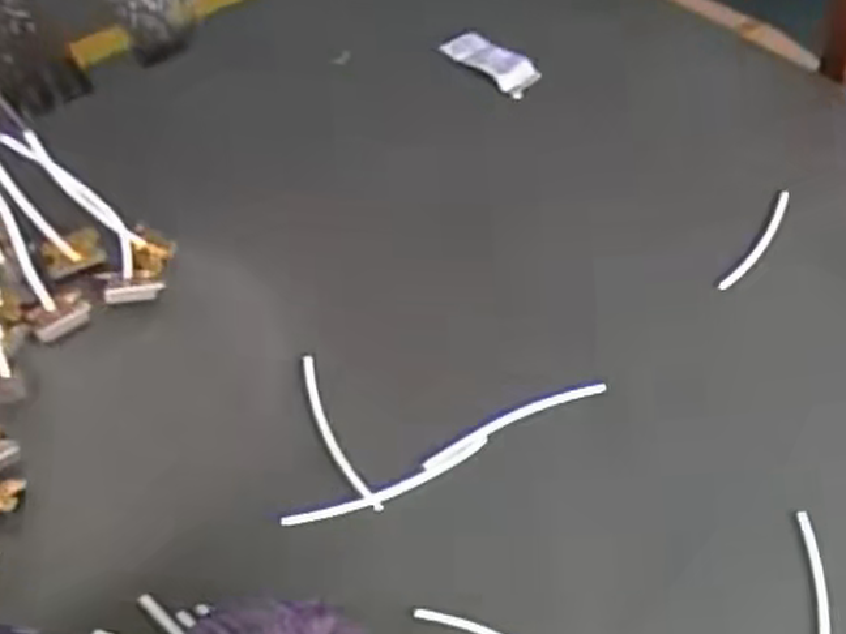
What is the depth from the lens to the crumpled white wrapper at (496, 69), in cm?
92.0
